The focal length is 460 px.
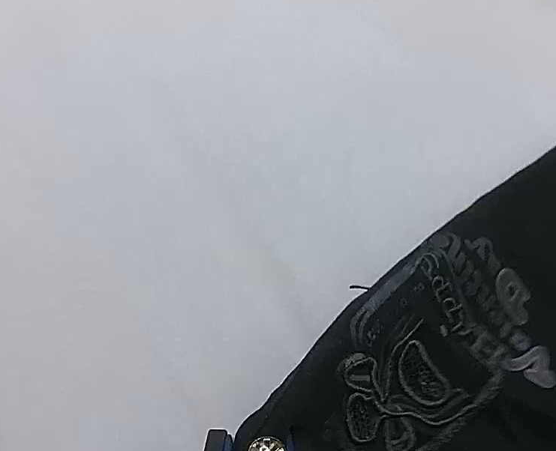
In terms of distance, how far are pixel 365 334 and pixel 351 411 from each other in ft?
0.083

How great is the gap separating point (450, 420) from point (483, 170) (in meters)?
0.143

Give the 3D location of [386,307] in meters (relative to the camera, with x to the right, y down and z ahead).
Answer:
(0.036, 0.026, 0.149)

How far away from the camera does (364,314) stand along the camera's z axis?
5.78 inches

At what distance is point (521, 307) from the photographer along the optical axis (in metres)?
0.159

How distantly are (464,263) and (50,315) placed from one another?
6.73 inches

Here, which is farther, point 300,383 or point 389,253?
point 389,253

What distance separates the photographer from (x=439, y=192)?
0.707ft

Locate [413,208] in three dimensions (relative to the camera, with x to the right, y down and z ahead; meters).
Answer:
(0.062, -0.009, 0.207)

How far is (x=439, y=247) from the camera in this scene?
168 millimetres

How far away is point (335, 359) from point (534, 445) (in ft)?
0.293

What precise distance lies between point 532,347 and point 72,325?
0.187 metres

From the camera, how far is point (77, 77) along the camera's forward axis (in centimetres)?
24.7

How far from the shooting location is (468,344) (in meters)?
0.148

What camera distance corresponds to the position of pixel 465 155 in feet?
0.769

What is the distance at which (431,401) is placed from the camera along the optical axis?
137mm

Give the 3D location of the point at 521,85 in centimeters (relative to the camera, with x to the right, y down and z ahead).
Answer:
(17.5, -11.3, 29.6)

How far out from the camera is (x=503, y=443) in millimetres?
139
